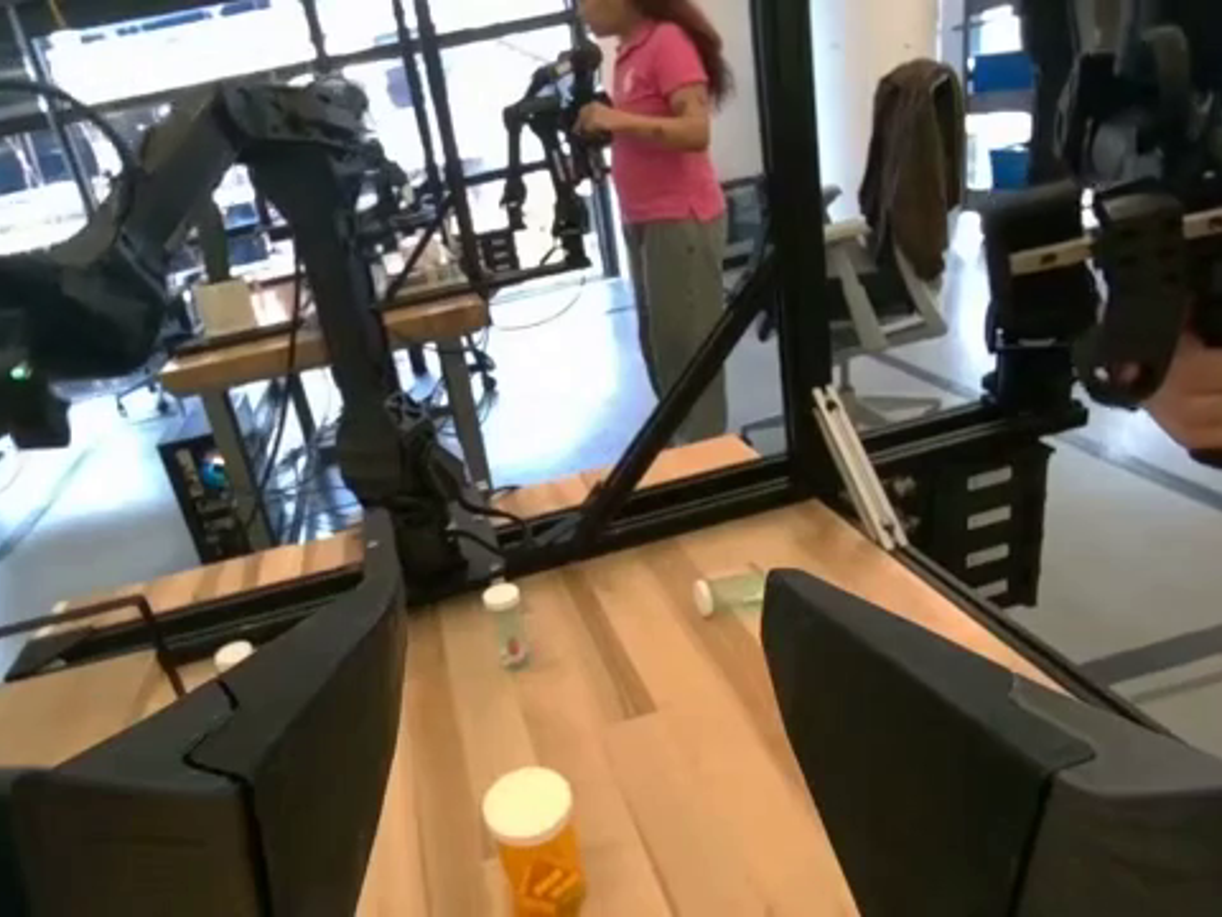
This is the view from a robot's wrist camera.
Trimming the image upward from its lower edge, which of the bottle near (502, 599) or the white cap near (530, 798) is the last to be trimmed off?
A: the bottle
B: the white cap
=> A
Would the lens need a shorter focus distance for the white cap near (530, 798) than for the bottle near (502, 599)?
A: no
B: yes
=> B
